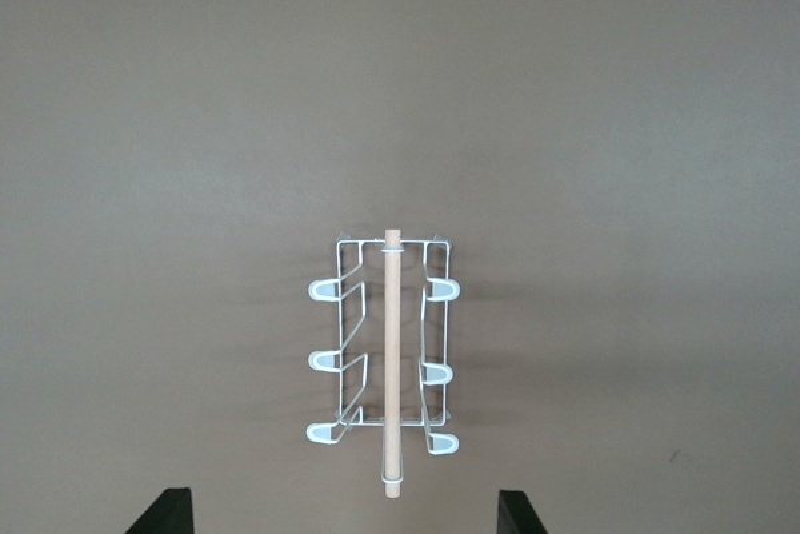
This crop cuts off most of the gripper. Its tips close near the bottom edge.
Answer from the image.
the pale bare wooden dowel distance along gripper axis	11.4 inches.
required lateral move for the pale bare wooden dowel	Right.
